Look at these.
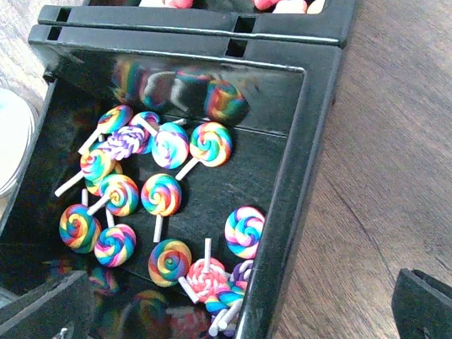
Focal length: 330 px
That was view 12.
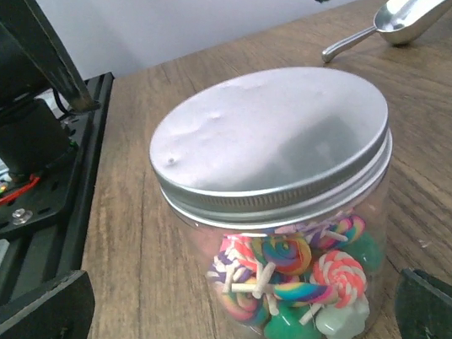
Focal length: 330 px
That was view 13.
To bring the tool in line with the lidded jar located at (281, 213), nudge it right.
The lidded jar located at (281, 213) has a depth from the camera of 91 millimeters.
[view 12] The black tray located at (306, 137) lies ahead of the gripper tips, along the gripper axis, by 21 millimeters.
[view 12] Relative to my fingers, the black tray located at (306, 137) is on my right.
